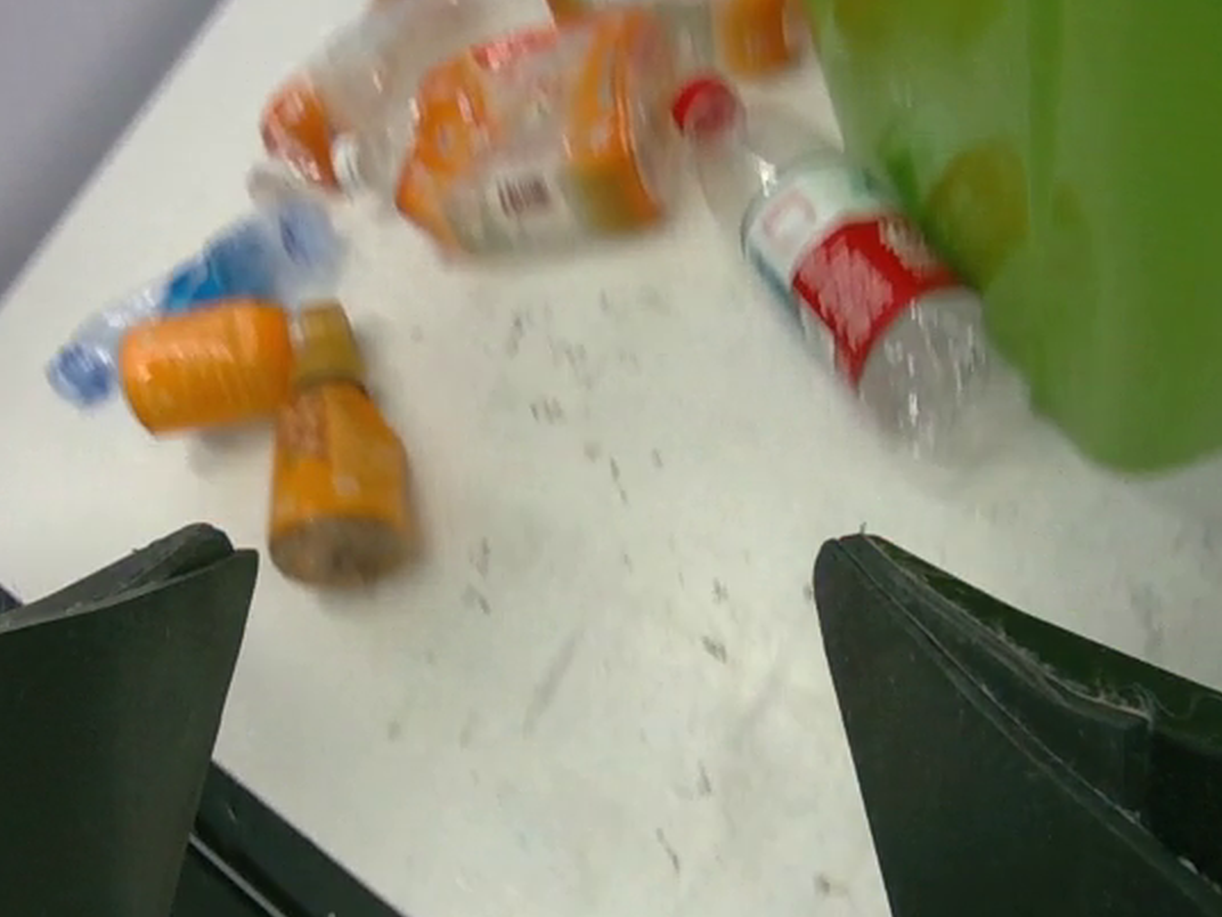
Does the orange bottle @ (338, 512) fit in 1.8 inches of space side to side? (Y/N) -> N
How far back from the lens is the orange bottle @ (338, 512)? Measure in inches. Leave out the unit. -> 17.3
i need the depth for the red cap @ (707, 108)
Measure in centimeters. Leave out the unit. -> 48.5
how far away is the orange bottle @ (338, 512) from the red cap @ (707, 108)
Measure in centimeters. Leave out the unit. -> 26.3
